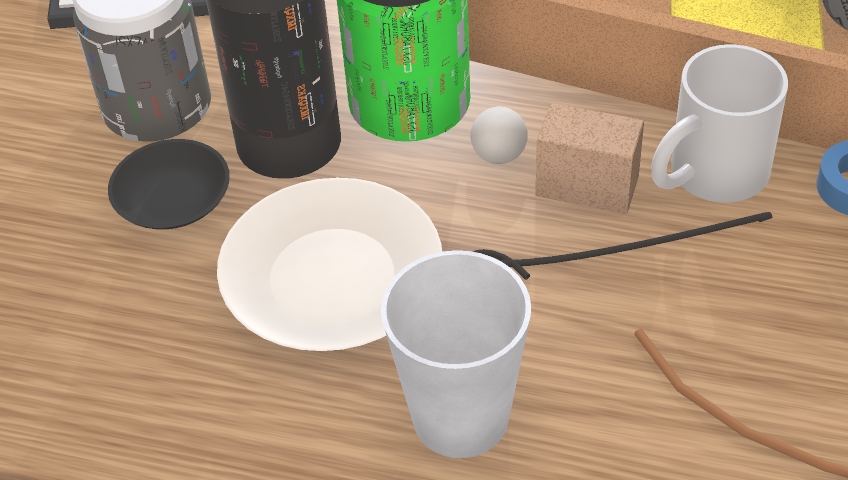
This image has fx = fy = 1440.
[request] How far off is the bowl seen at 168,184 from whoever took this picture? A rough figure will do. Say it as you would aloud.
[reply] Forty inches.
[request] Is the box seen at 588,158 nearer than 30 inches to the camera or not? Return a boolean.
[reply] False
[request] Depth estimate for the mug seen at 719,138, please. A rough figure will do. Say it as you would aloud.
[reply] Thirty-seven inches.
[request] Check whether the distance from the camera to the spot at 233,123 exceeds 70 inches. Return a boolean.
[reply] False
